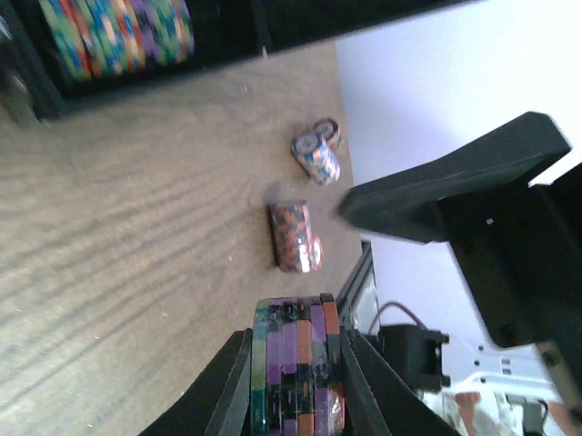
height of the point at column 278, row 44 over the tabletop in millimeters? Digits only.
43
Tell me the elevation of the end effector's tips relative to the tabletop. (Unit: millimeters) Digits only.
141
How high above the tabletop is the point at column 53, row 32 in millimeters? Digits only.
40
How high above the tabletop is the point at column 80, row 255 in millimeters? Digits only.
0
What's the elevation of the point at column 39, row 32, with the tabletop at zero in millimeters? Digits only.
36
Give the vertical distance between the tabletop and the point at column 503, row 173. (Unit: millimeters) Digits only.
196
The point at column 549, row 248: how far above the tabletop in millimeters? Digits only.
213
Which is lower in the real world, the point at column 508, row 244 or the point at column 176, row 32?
point at column 176, row 32
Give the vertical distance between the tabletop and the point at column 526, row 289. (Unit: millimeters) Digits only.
205
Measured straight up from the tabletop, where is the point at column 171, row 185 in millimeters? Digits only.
0
